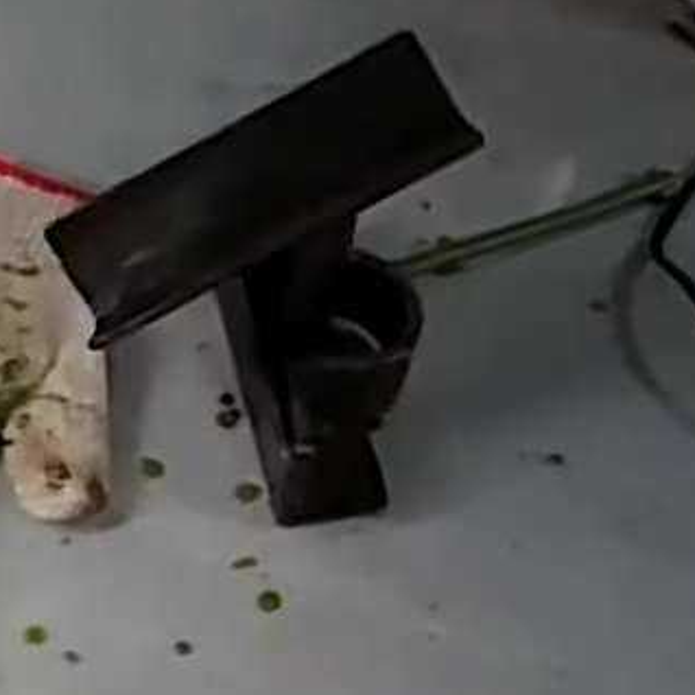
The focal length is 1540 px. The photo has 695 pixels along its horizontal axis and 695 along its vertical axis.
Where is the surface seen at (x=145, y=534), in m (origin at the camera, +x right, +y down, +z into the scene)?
(-0.066, 0.061, 0.506)

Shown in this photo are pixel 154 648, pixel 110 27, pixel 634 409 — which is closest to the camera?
pixel 154 648

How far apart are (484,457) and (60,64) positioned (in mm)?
251

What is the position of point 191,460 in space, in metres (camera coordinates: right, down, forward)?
(-0.053, 0.038, 0.528)

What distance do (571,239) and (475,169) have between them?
0.175 feet

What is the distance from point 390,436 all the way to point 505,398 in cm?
4.9

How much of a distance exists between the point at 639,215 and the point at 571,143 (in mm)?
47

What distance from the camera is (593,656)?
0.494 m

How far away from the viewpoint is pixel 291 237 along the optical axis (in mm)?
477

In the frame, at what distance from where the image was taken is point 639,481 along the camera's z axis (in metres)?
0.550

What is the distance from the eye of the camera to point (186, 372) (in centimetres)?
55.4

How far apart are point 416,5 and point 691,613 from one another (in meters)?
0.315

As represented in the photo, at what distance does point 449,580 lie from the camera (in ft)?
1.669

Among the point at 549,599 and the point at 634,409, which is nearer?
the point at 549,599

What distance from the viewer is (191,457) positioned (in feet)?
1.734

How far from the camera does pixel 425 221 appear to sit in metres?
0.624

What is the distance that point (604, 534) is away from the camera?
1.744 ft

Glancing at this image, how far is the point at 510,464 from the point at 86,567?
154 mm

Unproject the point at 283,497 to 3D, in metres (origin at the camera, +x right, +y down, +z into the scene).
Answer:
(-0.022, 0.050, 0.519)

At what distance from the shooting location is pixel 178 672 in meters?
0.473

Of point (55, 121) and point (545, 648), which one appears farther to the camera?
point (55, 121)

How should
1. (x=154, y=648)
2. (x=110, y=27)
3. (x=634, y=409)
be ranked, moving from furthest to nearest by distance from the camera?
(x=110, y=27) > (x=634, y=409) > (x=154, y=648)
